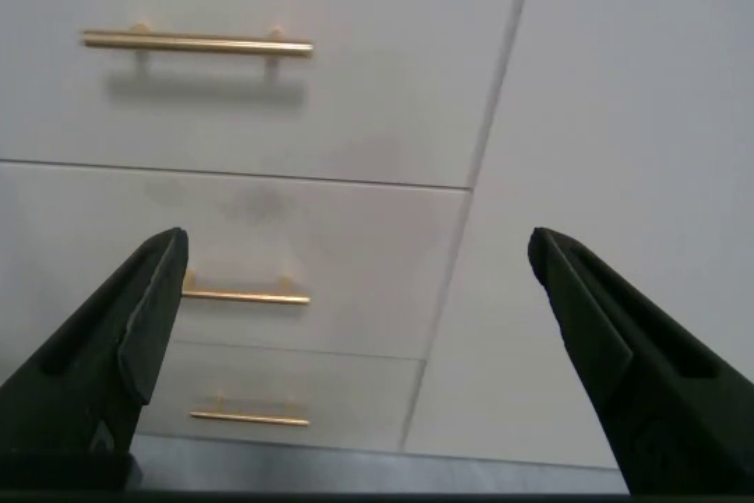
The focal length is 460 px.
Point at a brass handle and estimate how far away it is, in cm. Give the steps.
Location: (138, 39)
Edge pixels: (82, 34), (313, 46)
Apparent size = √((313 − 82)² + (46 − 34)²) = 231 px
Actual size ≈ 14.2 cm
Distance = focal length × actual size ÷ apparent size = 460 × 14.2 ÷ 231 = 28.3 cm
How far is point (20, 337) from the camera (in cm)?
53.0
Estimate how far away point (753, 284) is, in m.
0.431
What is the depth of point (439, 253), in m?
0.415
